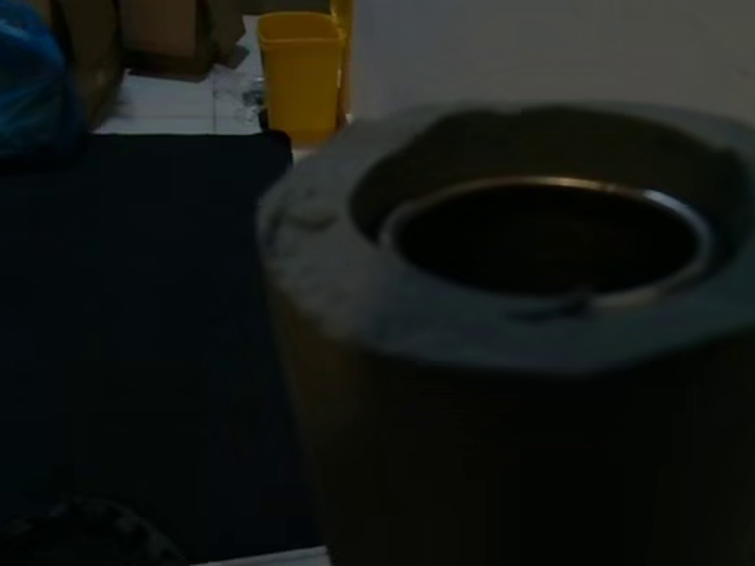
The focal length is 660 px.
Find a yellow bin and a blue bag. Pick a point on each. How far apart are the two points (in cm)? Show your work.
Yellow bin: at (303, 46), depth ~ 153.3 cm
Blue bag: at (17, 87), depth ~ 136.5 cm
Offset across the image ~ 58.4 cm
Depth offset = 153.3 - 136.5 = 16.8 cm
Total distance = sqrt(offset across the image**2 + depth offset**2) = sqrt(58.4**2 + 16.8**2) = 60.8 cm
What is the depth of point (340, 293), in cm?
10.4
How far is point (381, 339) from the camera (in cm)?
9.7
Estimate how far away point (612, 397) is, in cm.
9.6
